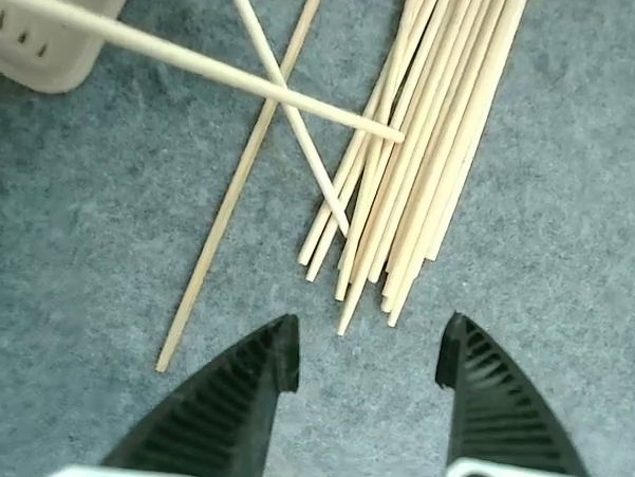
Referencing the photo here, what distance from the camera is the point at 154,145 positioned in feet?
0.74

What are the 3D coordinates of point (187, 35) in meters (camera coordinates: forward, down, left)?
(0.225, -0.094, 0.060)

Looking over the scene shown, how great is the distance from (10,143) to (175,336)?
114 mm

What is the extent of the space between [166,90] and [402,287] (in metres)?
0.14

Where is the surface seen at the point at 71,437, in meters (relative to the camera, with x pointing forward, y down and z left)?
(0.228, 0.094, 0.116)

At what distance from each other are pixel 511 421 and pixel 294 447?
17.6cm

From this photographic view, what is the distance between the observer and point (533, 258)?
0.824ft

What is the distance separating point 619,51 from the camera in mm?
253

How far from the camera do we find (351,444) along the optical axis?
0.24 metres

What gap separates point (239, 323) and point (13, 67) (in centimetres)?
14.8

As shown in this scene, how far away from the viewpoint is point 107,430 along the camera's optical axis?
230mm

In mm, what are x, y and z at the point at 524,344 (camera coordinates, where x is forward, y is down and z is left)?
(253, 57, -111)

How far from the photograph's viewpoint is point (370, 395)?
244 millimetres

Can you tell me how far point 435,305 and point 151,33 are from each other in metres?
0.19

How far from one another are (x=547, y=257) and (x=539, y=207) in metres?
0.03

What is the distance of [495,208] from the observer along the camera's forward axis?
247 millimetres

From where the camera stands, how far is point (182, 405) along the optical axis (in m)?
0.09

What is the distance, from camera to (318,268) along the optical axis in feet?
0.77
